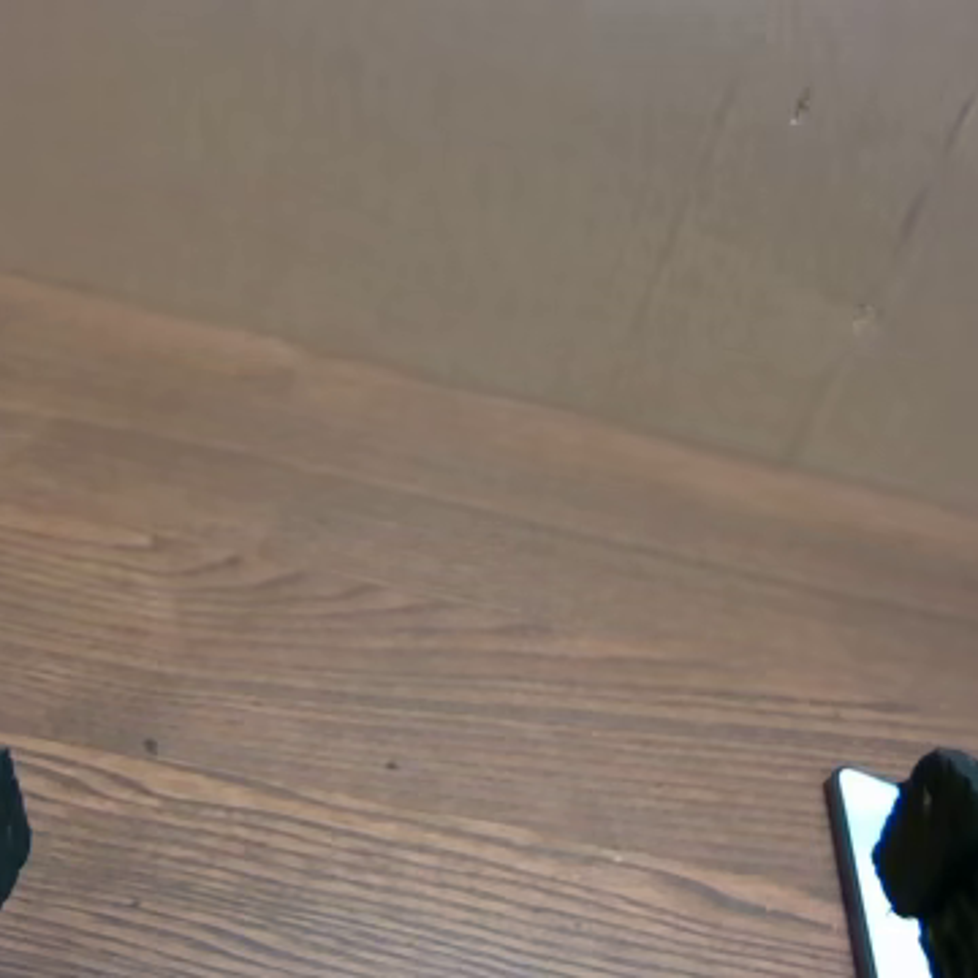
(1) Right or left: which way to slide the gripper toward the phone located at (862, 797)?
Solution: Hmm, right.
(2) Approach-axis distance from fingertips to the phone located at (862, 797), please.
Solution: About 19.1 cm, forward only.
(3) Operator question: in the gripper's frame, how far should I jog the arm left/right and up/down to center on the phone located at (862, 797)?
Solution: Move 17.7 cm right and 19.2 cm down.
